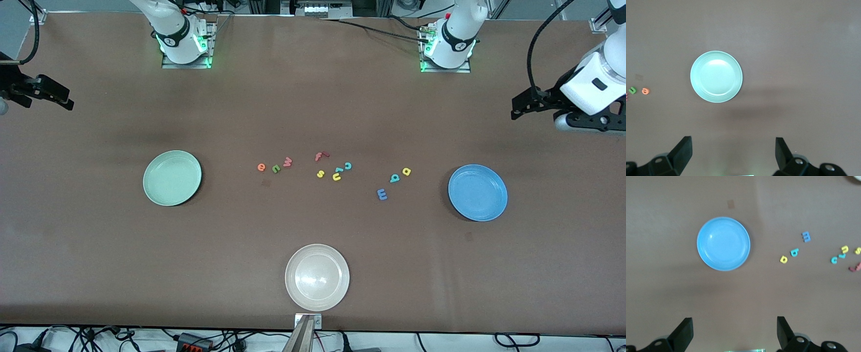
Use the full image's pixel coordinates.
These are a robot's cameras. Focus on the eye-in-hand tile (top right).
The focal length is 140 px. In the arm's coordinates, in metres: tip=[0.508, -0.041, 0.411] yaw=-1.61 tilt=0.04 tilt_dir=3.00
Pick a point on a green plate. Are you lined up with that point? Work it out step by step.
Green plate: at (716, 76)
Spot straight below the gripper: (741, 87)
Gap right in the image ≈ -0.095 m
Gap up in the image ≈ 0.043 m
Image right, in the arm's axes = (cos(yaw), sin(yaw)) = (cos(-1.61), sin(-1.61)) = (-0.039, -0.999)
Image up, in the arm's axes = (-sin(yaw), cos(yaw)) = (0.999, -0.039)
Move = gap right × image right + gap up × image up = -0.095 × (-0.039, -0.999) + 0.043 × (0.999, -0.039) = (0.047, 0.093) m
Target = tip + move = (0.508, -0.041) + (0.047, 0.093) = (0.555, 0.052) m
Distance to move = √(0.047² + 0.093²) = 0.104 m
Lined up (within 0.02 m)? 0.104 ≥ 0.02, so no
